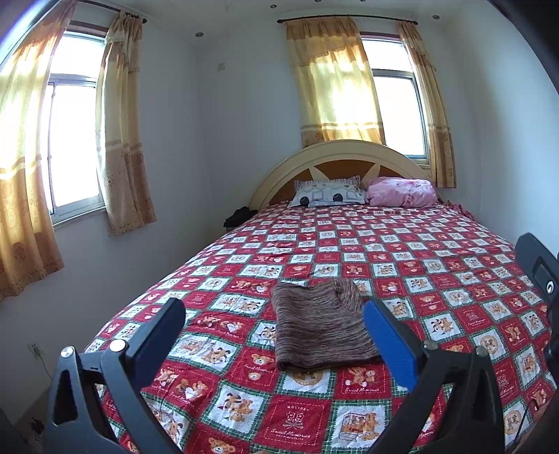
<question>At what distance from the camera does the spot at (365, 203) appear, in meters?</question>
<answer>About 1.530m.</answer>
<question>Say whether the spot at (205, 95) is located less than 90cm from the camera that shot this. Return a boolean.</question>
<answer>false</answer>
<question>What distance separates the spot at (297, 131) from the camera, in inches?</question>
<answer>72.8in or so.</answer>
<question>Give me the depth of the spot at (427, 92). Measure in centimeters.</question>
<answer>The camera is 123.4cm from the spot at (427, 92).</answer>
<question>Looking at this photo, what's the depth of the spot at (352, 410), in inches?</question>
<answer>Maybe 8.6in.</answer>
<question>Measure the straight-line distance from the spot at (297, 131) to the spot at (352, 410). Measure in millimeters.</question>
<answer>Around 2067mm.</answer>
